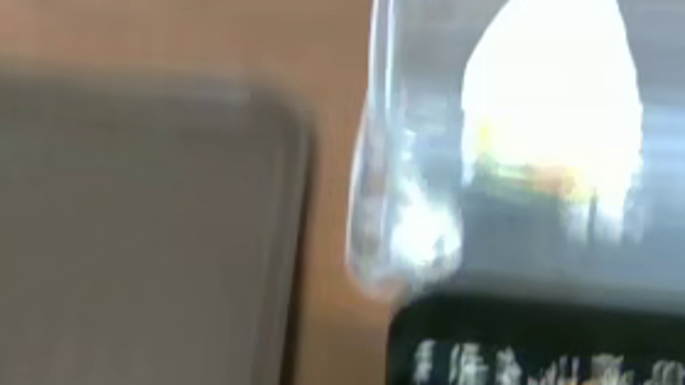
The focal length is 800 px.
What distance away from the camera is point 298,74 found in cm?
46.9

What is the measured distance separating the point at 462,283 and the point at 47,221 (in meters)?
0.20

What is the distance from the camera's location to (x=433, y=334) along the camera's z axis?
1.158 feet

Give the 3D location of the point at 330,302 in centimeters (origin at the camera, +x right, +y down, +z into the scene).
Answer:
(-0.6, 5.0, 36.9)

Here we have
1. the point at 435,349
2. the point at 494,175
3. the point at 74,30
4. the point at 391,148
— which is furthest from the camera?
the point at 74,30

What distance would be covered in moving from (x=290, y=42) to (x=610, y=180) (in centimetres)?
21.0

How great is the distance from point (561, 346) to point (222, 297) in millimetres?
152

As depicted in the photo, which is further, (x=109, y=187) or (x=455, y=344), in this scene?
(x=109, y=187)

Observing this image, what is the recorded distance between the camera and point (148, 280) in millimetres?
371

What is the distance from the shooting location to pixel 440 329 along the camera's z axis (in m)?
0.35

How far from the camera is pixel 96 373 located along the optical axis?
1.118ft

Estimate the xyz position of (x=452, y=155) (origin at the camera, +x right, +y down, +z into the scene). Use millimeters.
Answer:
(54, -18, 392)

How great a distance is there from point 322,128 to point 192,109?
7.4 cm

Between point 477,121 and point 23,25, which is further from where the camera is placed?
point 23,25

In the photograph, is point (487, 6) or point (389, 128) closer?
point (487, 6)

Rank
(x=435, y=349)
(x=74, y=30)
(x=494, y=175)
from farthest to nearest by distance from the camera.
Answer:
(x=74, y=30), (x=494, y=175), (x=435, y=349)

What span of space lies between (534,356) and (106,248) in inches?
8.01

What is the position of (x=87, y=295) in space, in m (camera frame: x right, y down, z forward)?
(-0.117, 0.047, 0.366)

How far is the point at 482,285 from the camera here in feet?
1.22

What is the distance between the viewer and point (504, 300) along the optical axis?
13.64 inches

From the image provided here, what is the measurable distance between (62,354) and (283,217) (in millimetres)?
120

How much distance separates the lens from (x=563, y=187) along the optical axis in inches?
14.78

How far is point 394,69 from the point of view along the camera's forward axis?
34.8cm
